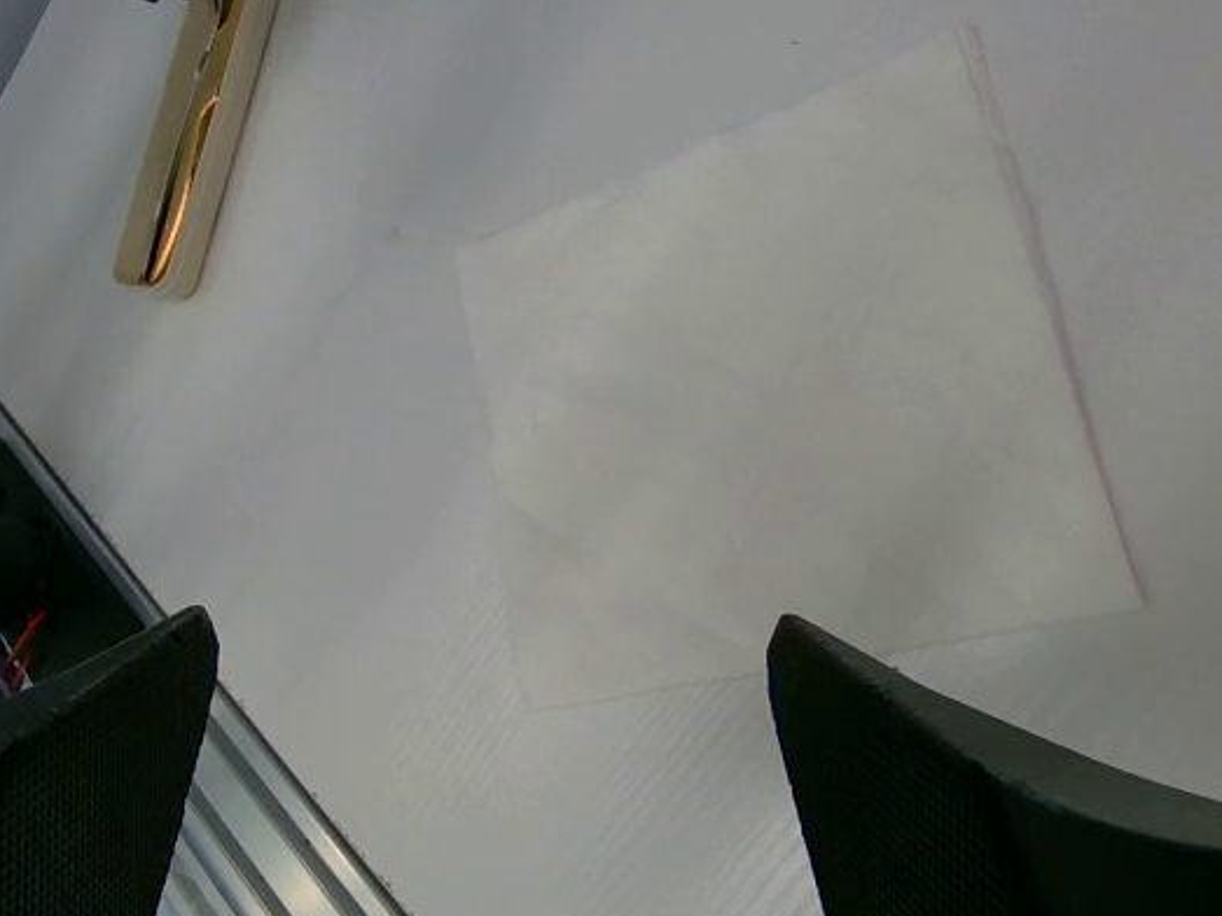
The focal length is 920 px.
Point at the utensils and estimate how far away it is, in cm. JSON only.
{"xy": [197, 127], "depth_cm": 47.7}
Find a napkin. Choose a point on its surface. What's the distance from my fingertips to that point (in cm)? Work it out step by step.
Where the fingertips would meet: at (488, 631), depth: about 14.9 cm
Napkin: at (786, 403), depth: about 31.2 cm
Ahead = object depth - fingertip depth = 31.2 - 14.9 = 16.3 cm
Right of the fingertips: about 9.9 cm
Down from the fingertips: about -5.8 cm
Straight-line distance = sqrt(ahead^2 + right^2 + down^2) = sqrt(16.3^2 + 9.9^2 + (-5.8)^2) = 19.9 cm
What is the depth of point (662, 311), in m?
0.340
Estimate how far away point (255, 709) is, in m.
0.415
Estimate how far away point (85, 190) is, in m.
0.543
